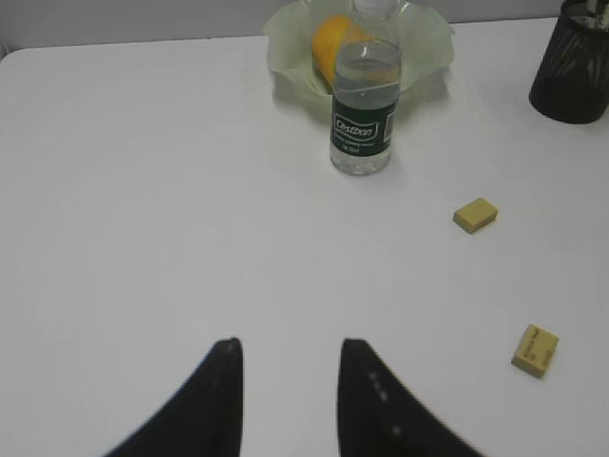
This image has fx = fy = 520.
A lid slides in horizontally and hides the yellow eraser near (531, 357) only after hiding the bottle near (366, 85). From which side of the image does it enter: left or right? left
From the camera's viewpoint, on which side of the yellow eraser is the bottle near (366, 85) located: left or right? left
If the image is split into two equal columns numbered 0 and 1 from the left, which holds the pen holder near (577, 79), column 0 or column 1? column 1
